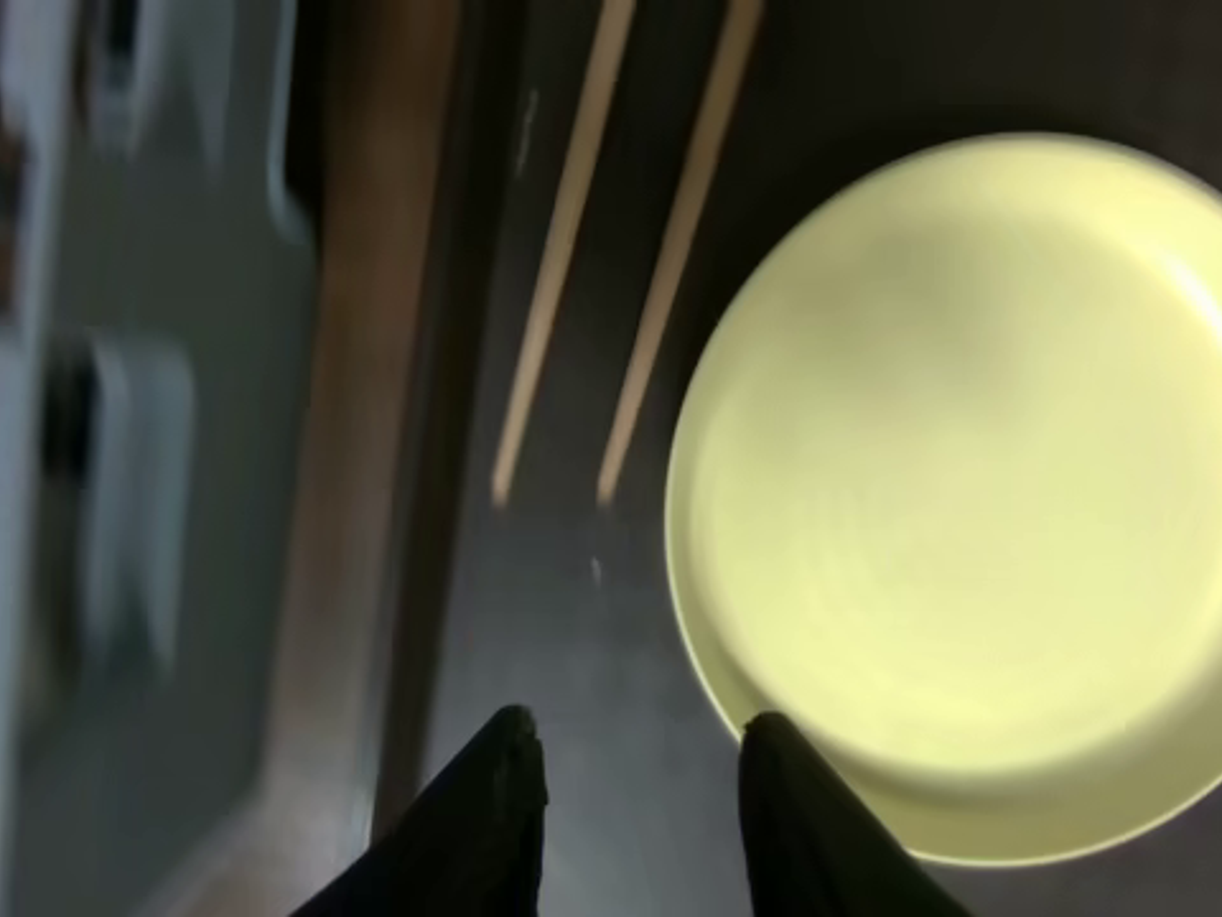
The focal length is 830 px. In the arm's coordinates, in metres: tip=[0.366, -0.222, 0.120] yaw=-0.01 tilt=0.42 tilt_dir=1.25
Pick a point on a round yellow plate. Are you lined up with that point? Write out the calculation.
Round yellow plate: pixel (1011, 497)
Spot straight below the gripper: (575, 561)
Gap right in the picture ≈ 0.119 m
Gap up in the picture ≈ 0.017 m
Picture right, in the arm's axes = (cos(yaw), sin(yaw)) = (cos(-0.01), sin(-0.01)) = (1.000, -0.010)
Picture up, in the arm's axes = (-sin(yaw), cos(yaw)) = (0.010, 1.000)
Move = gap right × picture right + gap up × picture up = 0.119 × (1.000, -0.010) + 0.017 × (0.010, 1.000) = (0.119, 0.016) m
Target = tip + move = (0.366, -0.222) + (0.119, 0.016) = (0.485, -0.206) m
Length of the move = √(0.119² + 0.016²) = 0.120 m
Lined up (within 0.02 m)? 0.120 ≥ 0.02, so no
